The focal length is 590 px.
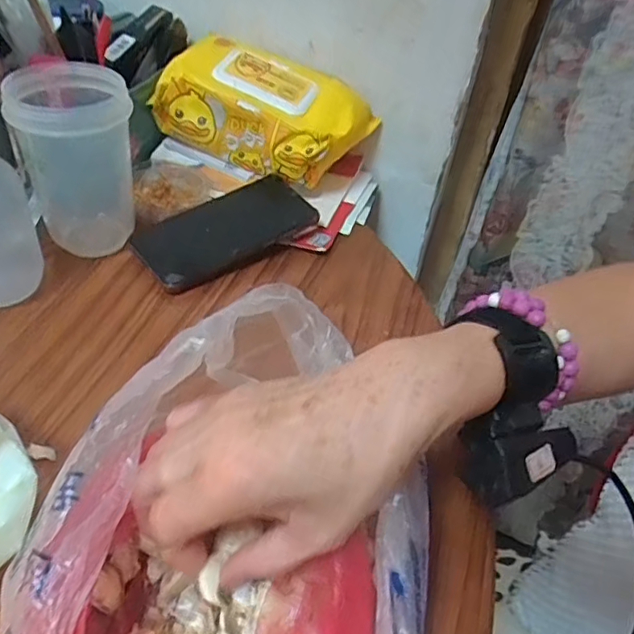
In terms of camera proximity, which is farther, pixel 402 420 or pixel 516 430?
pixel 516 430

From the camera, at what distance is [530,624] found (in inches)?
23.49

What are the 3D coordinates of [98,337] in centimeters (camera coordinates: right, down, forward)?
(-16.5, 1.6, 44.1)

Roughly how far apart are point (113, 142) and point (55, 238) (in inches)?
4.10

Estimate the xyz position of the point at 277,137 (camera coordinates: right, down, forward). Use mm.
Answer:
(-36, -166, 542)

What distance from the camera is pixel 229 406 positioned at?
11.01 inches

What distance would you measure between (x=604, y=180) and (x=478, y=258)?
171mm

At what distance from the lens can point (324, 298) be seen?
0.488 m

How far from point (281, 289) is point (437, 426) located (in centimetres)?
10.4

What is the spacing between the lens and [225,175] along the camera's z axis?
0.575 metres

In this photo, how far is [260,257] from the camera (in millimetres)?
513

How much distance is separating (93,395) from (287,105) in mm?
323

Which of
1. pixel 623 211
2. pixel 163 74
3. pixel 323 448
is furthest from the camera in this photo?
pixel 623 211

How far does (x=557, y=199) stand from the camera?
70.8 cm

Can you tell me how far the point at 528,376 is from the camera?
305 mm

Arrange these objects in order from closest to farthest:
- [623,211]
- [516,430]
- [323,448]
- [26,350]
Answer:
[323,448]
[516,430]
[26,350]
[623,211]

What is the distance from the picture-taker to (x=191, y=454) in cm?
26.5

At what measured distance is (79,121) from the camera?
1.380ft

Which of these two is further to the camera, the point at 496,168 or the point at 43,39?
the point at 496,168

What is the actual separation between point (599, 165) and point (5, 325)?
631 mm

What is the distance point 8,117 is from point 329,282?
27.0cm

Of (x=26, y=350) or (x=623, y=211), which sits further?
(x=623, y=211)

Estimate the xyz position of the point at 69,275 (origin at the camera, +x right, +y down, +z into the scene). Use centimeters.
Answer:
(-20.8, -3.5, 49.1)
